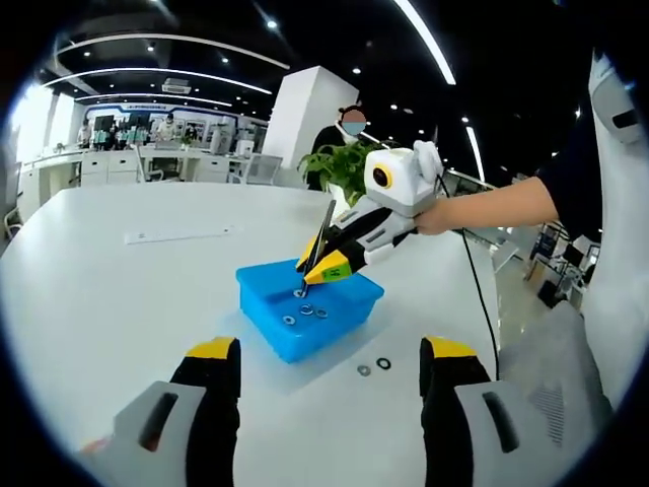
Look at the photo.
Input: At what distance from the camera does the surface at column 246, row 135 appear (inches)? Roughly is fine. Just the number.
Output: 214
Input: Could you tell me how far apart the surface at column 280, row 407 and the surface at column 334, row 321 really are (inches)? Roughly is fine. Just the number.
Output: 4
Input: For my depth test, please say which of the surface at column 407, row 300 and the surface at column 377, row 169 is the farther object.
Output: surface at column 407, row 300
